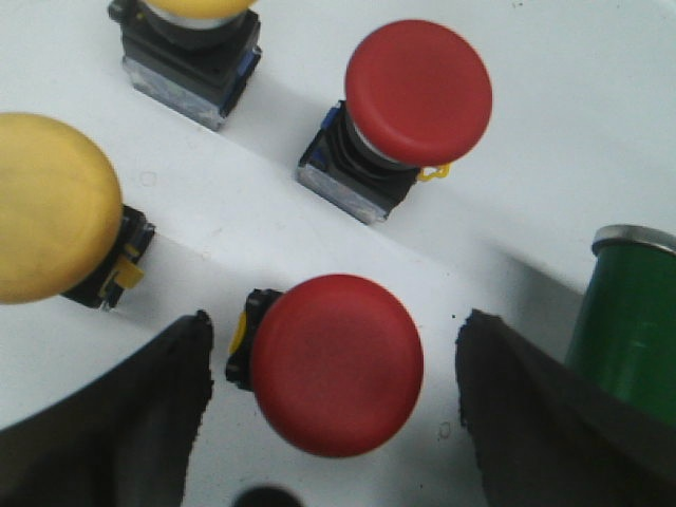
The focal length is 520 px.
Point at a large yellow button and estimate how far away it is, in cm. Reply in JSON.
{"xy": [49, 206], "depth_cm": 10.2}
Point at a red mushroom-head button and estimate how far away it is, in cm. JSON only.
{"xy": [336, 362], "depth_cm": 11.1}
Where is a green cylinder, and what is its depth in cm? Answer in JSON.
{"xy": [628, 306], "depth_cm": 14.2}
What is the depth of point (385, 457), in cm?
18.5
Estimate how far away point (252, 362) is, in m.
0.111
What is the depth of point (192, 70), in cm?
15.5
